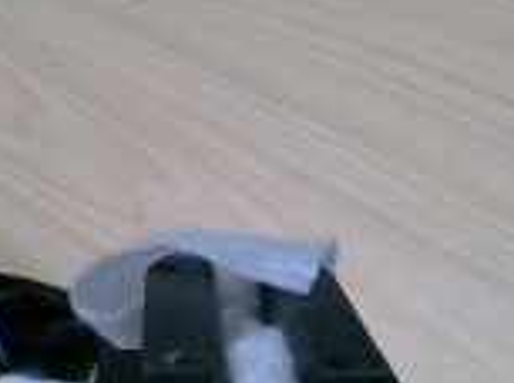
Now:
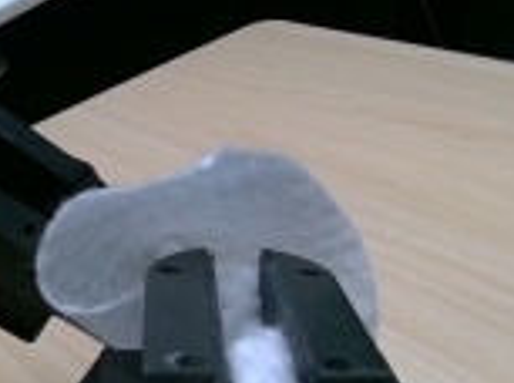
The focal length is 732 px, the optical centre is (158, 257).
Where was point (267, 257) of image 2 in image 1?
moved
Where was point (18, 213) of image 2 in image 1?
moved
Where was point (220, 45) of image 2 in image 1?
out of view
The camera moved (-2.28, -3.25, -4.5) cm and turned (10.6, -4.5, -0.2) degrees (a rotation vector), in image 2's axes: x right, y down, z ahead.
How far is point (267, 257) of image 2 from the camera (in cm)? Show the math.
Match in image 1: it moved, so can't triangulate
Estimated depth: about 11.4 cm
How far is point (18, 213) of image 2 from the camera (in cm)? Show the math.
Match in image 1: it moved, so can't triangulate
Estimated depth: about 15.5 cm
